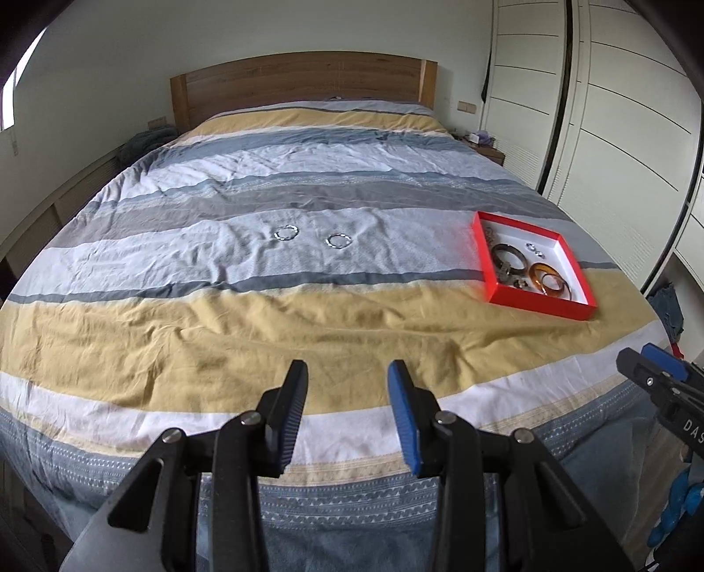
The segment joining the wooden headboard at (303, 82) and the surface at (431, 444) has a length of 78.0 inches.
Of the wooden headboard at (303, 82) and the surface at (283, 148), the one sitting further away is the wooden headboard at (303, 82).
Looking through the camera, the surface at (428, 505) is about 6.6 inches away.
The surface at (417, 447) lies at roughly 2.6 inches from the camera.
